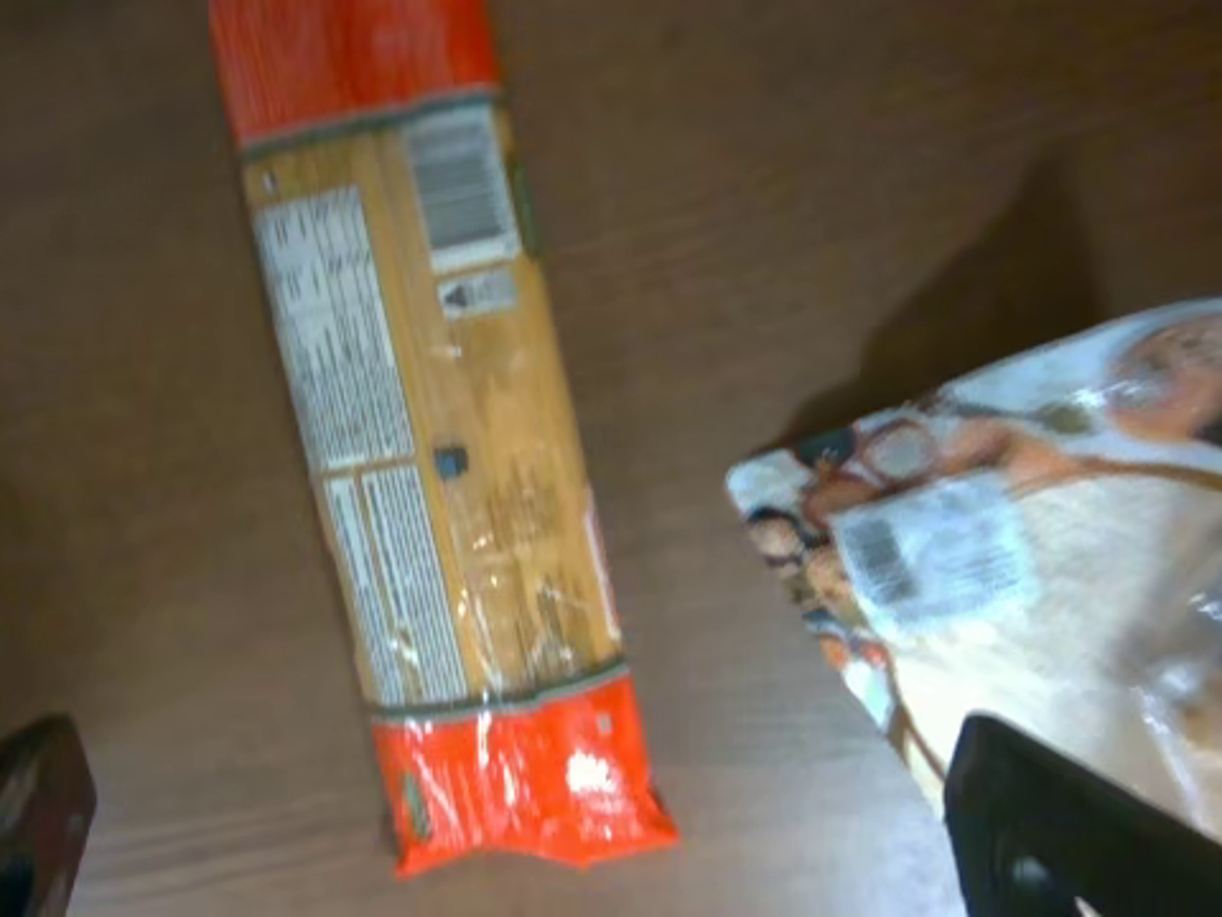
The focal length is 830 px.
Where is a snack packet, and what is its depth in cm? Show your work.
Position in the image: (362, 80)
Edges: (309, 453), (567, 393)
Span in pixels = √((567 - 309)² + (453 - 393)²) = 265 px
Physical span ≈ 8.2 cm
Distance = focal length · physical span / span in pixels = 830 · 8.2 / 265 = 25.7 cm
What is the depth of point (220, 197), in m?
0.28
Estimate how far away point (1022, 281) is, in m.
0.26
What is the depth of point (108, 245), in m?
0.28
